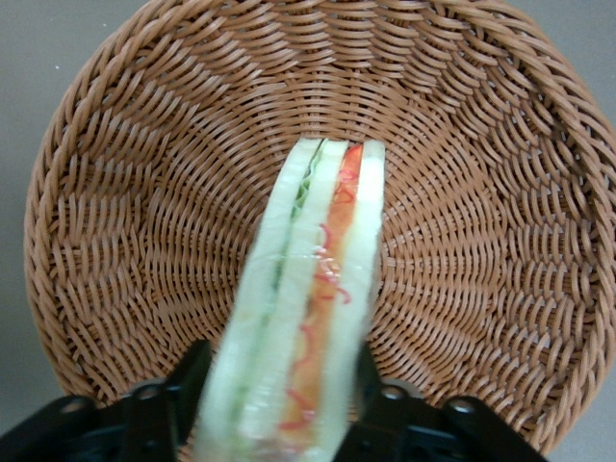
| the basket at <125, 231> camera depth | 21.8 centimetres. |
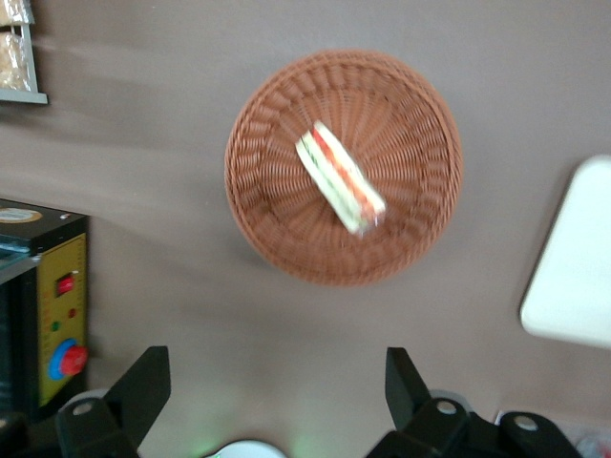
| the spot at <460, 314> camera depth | 57.1 centimetres. |
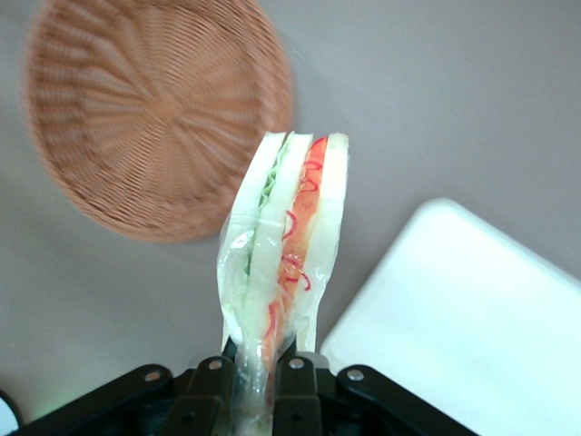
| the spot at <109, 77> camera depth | 40.5 centimetres. |
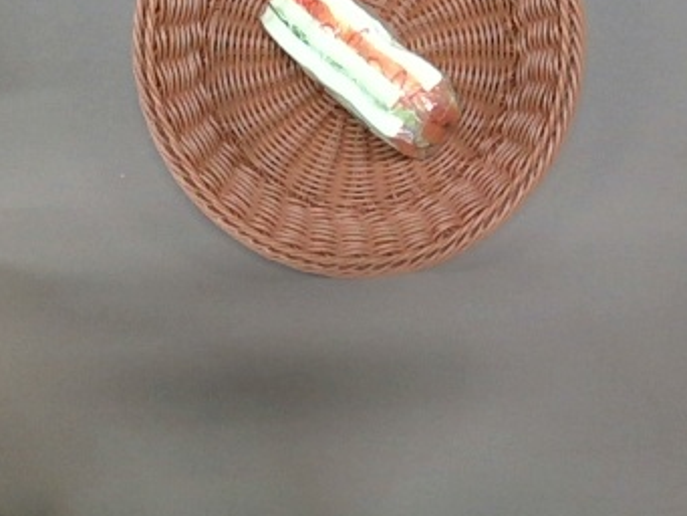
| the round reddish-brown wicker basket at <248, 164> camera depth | 57.8 centimetres. |
